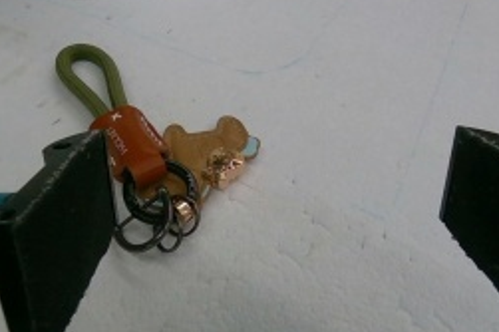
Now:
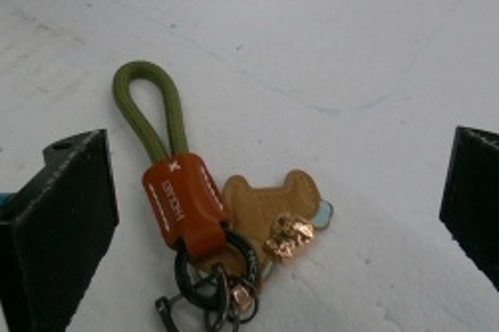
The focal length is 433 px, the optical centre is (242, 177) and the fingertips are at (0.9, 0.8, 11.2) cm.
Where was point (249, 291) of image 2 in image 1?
[190, 205]
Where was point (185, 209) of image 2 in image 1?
[128, 145]
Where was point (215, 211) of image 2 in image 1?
[155, 146]
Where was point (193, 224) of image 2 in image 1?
[137, 157]
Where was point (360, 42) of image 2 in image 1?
[276, 19]
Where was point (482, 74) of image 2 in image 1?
[380, 37]
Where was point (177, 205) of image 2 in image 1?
[121, 143]
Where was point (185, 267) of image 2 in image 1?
[133, 193]
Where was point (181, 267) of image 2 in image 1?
[129, 192]
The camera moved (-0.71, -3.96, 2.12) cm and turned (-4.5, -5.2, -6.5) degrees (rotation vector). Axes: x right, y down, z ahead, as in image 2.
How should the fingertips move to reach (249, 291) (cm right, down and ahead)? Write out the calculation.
Same point in image 1: (190, 205)
Lens distortion: small
Without the rotation = (190, 205) rotated by (4.5, 5.2, 6.5) degrees = (229, 167)
Parallax in y = 167 - 291 = -124 px
Pixels from centre = 167 - 177 = -10 px
Depth = (focal length × move down - pixels from centre × move ahead) / parallax = (433 × (-3.96) - (-10) × 2.12) / (-124) = (-1714.68 - (-21.2)) / (-124) = -1693.48 / (-124) = 13.7 cm
Right of the camera = (x - centre x) × depth / focal length = (249 - 242) × 13.7 / 433 = 0.2 cm
Down from the camera = (y - centre y) × depth / focal length = (291 - 177) × 13.7 / 433 = 3.6 cm
Offset = (right, down, depth) - fingertips = (0.2, 3.6, 13.7) - (0.9, 0.8, 11.2) = (-0.7, 2.8, 2.5) cm
Between the fingers? no
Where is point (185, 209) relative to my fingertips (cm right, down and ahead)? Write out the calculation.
Same point in image 1: (128, 145)
Lens distortion: small
Without the rotation = (128, 145) rotated by (4.5, 5.2, 6.5) degrees = (174, 101)
Parallax in y = 101 - 209 = -108 px
Pixels from centre = 101 - 177 = -76 px
Depth = (focal length × move down - pixels from centre × move ahead) / parallax = (433 × (-3.96) - (-76) × 2.12) / (-108) = (-1714.68 - (-161.12)) / (-108) = -1553.56 / (-108) = 14.4 cm
Right of the camera = (x - centre x) × depth / focal length = (185 - 242) × 14.4 / 433 = -1.9 cm
Down from the camera = (y - centre y) × depth / focal length = (209 - 177) × 14.4 / 433 = 1.1 cm
Offset = (right, down, depth) - fingertips = (-1.9, 1.1, 14.4) - (0.9, 0.8, 11.2) = (-2.8, 0.3, 3.2) cm
Between the fingers? no
